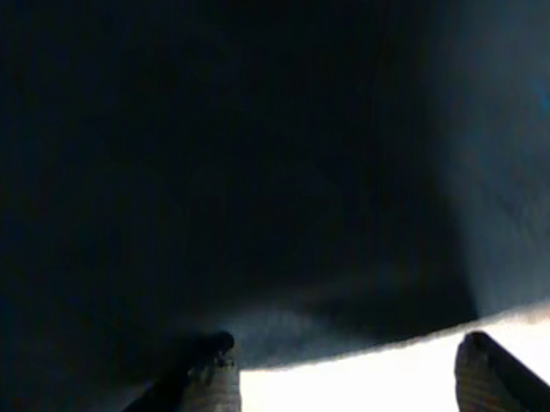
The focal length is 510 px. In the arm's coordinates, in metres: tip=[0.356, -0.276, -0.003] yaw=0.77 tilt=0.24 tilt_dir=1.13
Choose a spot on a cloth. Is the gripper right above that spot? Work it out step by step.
Cloth: pixel (328, 123)
Spot straight below the gripper: (336, 328)
Gap right in the picture ≈ 0.000 m
Gap up in the picture ≈ 0.040 m
Picture right, in the arm's axes = (cos(yaw), sin(yaw)) = (cos(0.77), sin(0.77)) = (0.718, 0.696)
Picture up, in the arm's axes = (-sin(yaw), cos(yaw)) = (-0.696, 0.718)
Move = gap right × picture right + gap up × picture up = 0.000 × (0.718, 0.696) + 0.040 × (-0.696, 0.718) = (-0.028, 0.029) m
Goal = tip + move = (0.356, -0.276) + (-0.028, 0.029) = (0.328, -0.247) m
Length of the move = √((-0.028)² + 0.029²) = 0.040 m
Lined up (within 0.02 m)? 0.040 ≥ 0.02, so no
